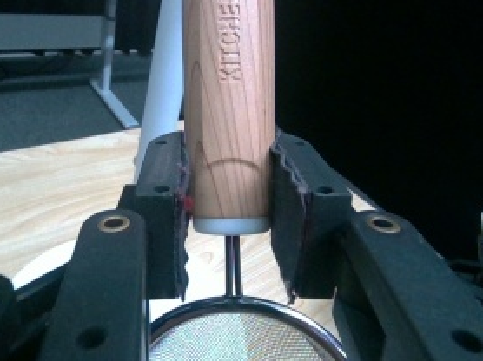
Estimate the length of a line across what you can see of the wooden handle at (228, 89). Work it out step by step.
Real size ≈ 2.3 cm
Edges: (185, 89), (271, 89)
Size in pixels = 271 - 185 = 86 px
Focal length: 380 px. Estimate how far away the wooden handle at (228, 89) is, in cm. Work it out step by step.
Depth = focal length · real size / size in pixels = 380 · 2.3 / 86 = 10.2 cm
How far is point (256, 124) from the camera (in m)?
0.10
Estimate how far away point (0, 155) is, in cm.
47.3
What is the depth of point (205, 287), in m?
0.36
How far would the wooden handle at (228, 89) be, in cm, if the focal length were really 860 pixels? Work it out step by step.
Depth = focal length · real size / size in pixels = 860 · 2.3 / 86 = 23.0 cm
